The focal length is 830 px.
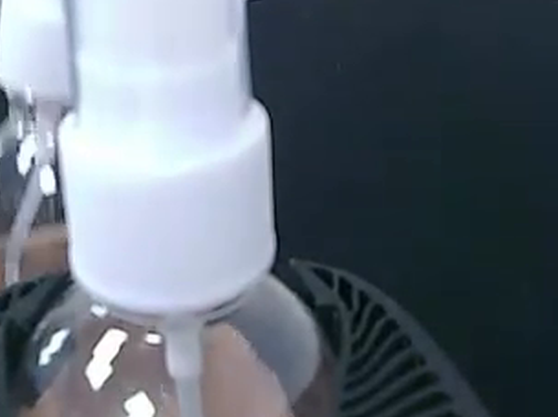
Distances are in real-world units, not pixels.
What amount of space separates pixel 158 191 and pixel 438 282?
0.201 meters

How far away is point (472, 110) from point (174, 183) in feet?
0.968

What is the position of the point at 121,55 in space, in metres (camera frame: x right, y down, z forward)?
(-0.017, -0.017, 0.088)

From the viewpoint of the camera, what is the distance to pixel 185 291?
9.9 centimetres

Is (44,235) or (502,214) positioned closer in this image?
(44,235)

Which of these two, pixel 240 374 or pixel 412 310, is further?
pixel 412 310

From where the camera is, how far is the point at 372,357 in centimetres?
10.5

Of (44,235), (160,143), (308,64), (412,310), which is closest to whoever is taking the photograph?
(160,143)

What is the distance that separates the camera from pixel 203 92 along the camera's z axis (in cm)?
9.1

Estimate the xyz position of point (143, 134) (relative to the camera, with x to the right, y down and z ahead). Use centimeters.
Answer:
(-1.5, -0.8, 9.1)

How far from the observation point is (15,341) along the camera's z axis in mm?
108

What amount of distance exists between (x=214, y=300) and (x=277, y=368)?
0.013 meters

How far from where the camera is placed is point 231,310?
0.341 feet

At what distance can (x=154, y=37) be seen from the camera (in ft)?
0.285

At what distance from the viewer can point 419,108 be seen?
1.216ft

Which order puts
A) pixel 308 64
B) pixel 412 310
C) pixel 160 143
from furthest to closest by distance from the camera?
pixel 308 64, pixel 412 310, pixel 160 143

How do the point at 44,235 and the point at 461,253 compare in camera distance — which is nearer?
the point at 44,235

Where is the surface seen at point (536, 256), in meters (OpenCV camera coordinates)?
(0.087, 0.016, 0.291)

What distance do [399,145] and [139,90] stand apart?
26.7cm

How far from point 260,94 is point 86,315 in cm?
28.6

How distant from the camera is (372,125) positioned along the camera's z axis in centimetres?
36.0

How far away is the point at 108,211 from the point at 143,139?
0.010 meters

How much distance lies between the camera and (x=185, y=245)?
9.6cm
